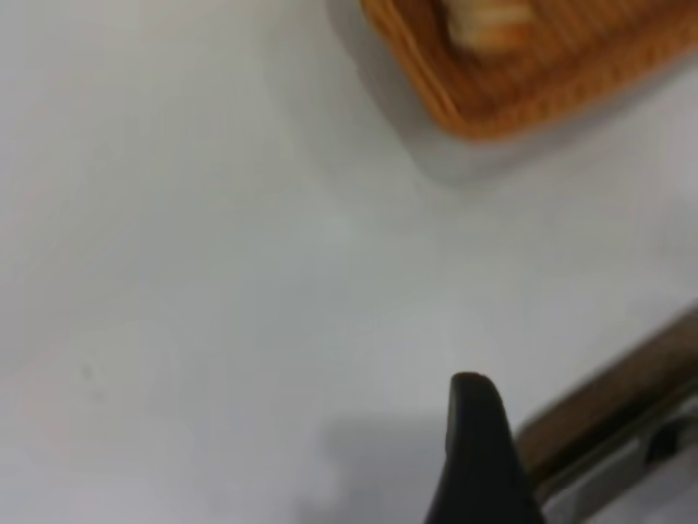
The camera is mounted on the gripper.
> From the viewpoint of this shot, is the brown strip at (611, 404) under 260 cm away?
Yes.
> Of the surface at (627, 450) and the surface at (298, 507), which one is farther from the camera? Answer in a sentence.
The surface at (627, 450) is deeper.
> Based on this photo, what's the distance between the bread at (485, 21) and the brown strip at (611, 404), in centimeters? Tell me briefly.
roughly 104.5 cm
> Compare the bread at (485, 21) with the surface at (672, 374): which one is closer to the camera? Tell me briefly.
The bread at (485, 21), it seems.
